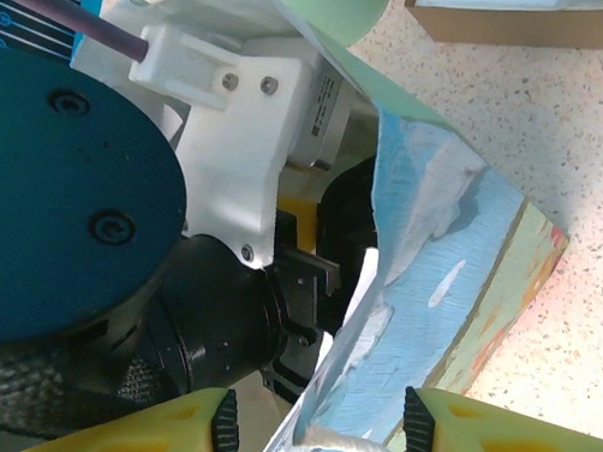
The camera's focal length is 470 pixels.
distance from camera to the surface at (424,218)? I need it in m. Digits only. 0.12
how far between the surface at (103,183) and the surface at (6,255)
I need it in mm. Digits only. 19
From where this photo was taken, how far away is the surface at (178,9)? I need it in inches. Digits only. 6
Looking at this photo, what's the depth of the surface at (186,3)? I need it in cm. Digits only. 16
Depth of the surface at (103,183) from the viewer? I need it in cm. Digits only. 8
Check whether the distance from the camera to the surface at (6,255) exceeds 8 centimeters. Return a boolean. false
